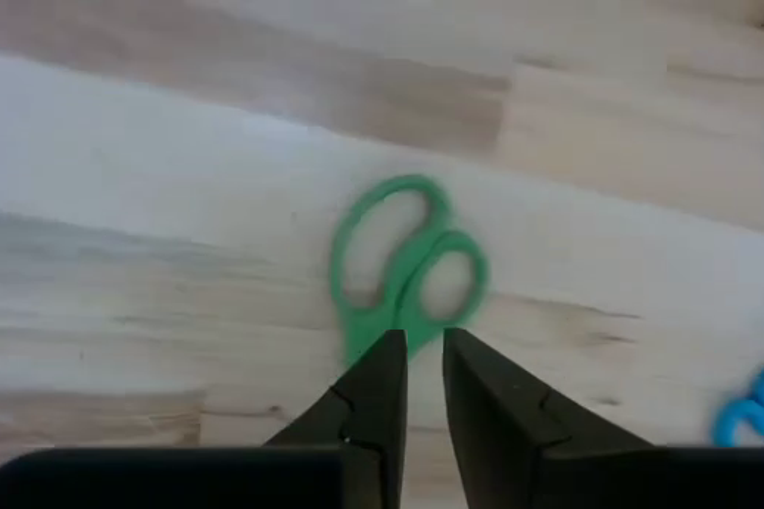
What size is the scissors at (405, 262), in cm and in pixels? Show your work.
Actual size: about 5.8 cm
Endpoints: (388, 180), (423, 344)
Apparent size = sqrt((423 - 388)^2 + (344 - 180)^2) = 168 px
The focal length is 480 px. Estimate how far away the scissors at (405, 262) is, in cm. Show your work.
Distance = focal length * actual size / apparent size = 480 * 5.8 / 168 = 16.6 cm
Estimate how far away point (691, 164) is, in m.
0.189
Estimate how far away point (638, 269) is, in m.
0.190
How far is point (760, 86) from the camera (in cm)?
19.1
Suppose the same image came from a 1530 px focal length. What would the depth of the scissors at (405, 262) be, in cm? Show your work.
Distance = focal length * actual size / apparent size = 1530 * 5.8 / 168 = 52.8 cm
